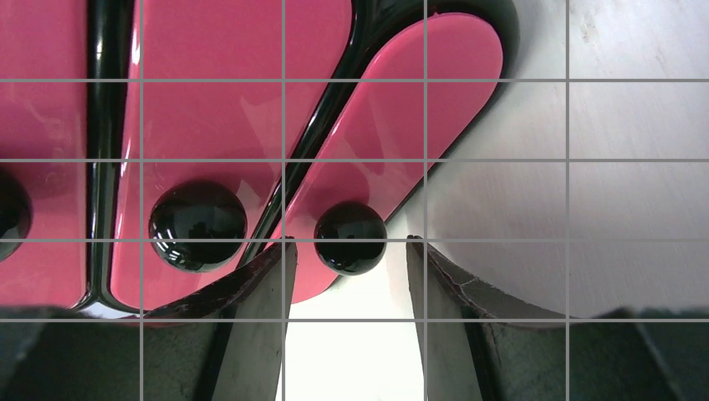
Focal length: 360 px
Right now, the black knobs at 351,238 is 9 millimetres from the gripper tips.
